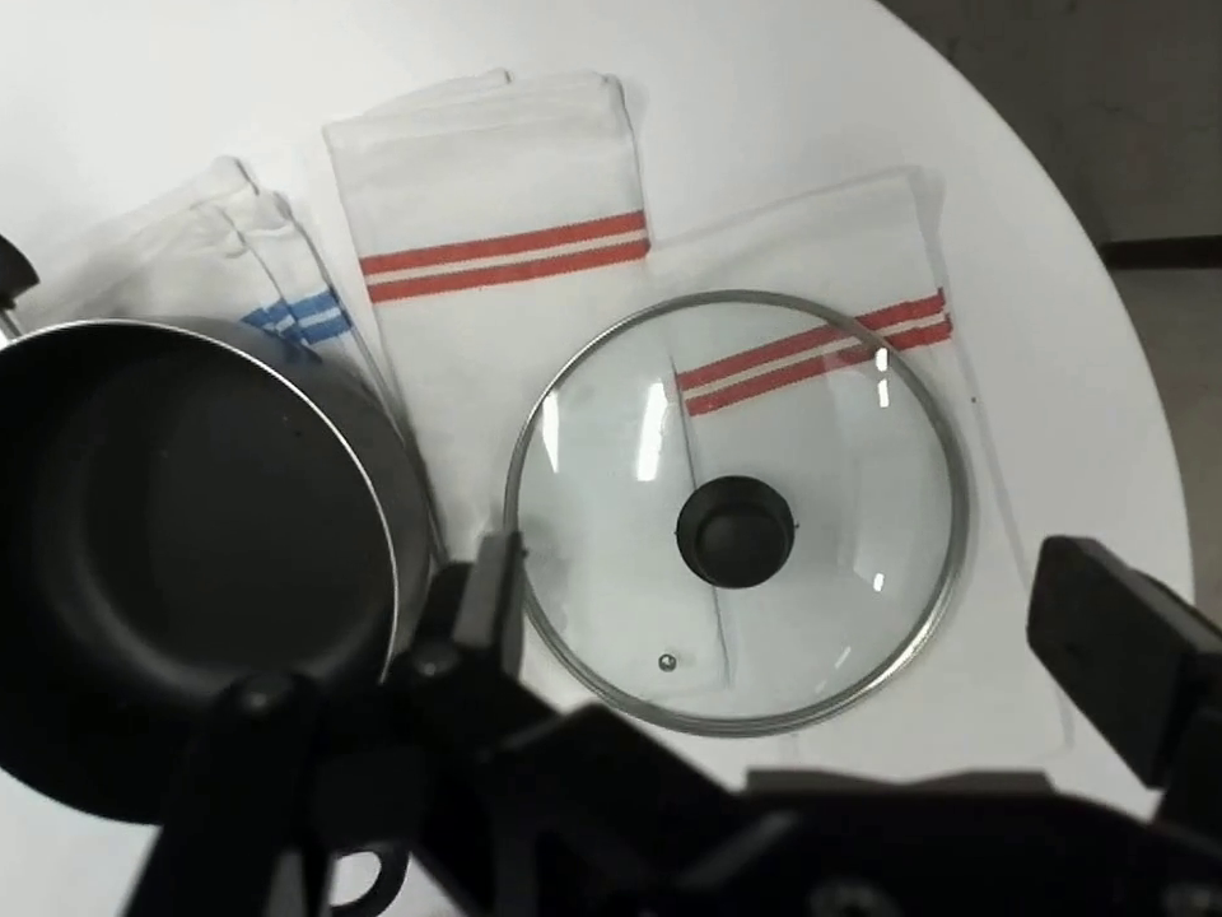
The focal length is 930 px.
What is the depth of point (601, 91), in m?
0.47
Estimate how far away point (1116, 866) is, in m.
0.08
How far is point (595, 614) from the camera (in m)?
0.52
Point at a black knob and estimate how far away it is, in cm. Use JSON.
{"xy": [735, 524], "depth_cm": 46.6}
